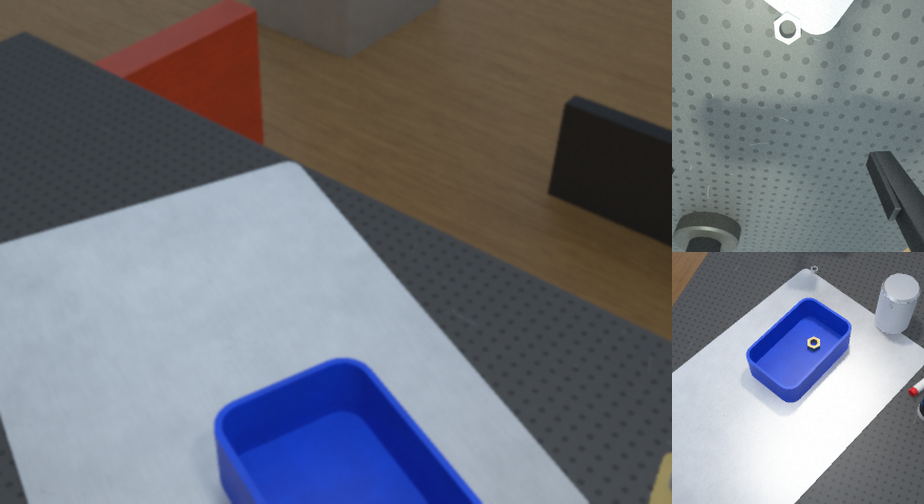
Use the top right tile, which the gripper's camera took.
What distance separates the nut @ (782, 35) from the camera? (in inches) 5.1 inches
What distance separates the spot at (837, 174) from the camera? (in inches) 9.2 inches
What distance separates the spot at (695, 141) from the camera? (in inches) 7.7 inches
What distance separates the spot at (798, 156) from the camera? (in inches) 8.4 inches
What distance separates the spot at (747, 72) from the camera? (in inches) 6.1 inches
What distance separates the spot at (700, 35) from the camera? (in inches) 5.4 inches
